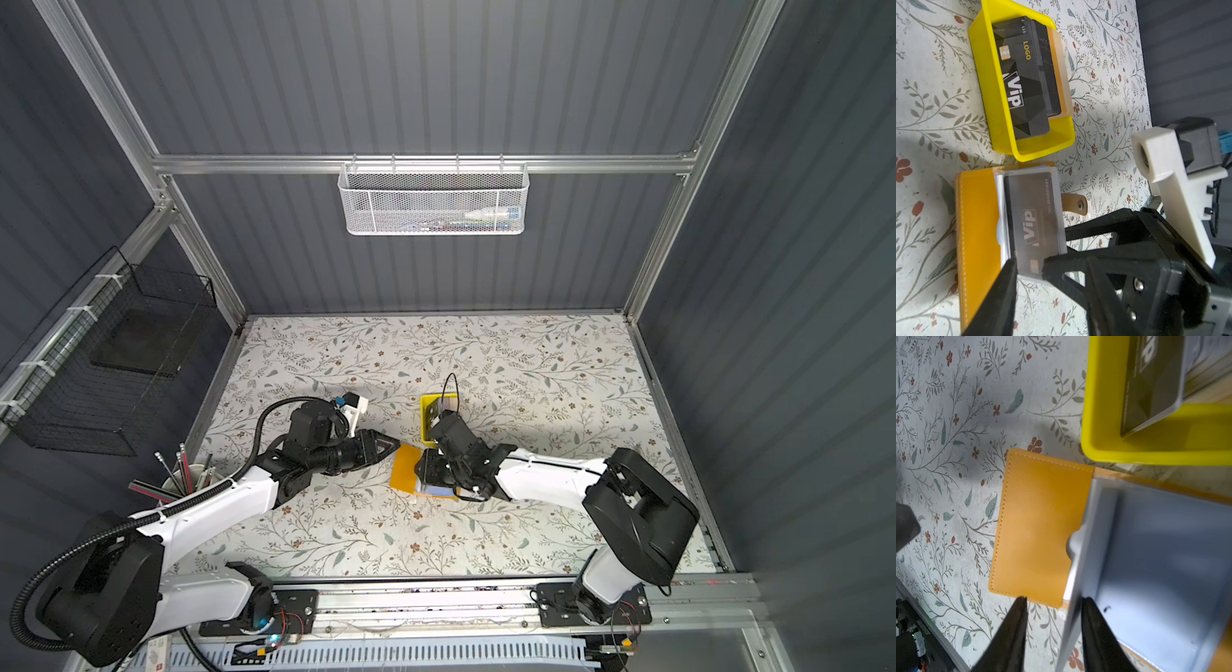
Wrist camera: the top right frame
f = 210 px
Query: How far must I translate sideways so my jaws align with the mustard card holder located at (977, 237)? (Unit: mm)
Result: 47 mm left
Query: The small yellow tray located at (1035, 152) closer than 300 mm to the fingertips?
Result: Yes
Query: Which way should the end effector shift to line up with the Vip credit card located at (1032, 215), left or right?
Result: Left
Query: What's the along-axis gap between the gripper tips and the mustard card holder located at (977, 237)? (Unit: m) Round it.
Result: Around 0.04 m
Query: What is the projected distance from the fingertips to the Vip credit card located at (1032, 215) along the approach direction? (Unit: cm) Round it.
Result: Around 8 cm
